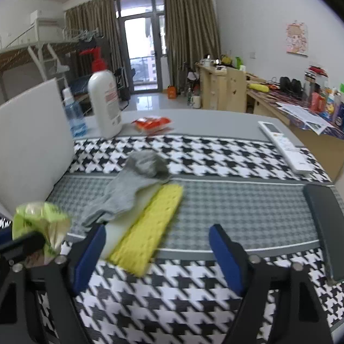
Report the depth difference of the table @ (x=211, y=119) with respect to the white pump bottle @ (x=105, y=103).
0.108m
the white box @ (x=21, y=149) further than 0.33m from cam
no
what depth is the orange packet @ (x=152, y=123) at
0.325m
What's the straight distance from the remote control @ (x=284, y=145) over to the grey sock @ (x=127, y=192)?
0.301m
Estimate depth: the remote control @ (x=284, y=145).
0.273m
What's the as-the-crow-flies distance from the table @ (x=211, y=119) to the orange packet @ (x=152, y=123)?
0.156m
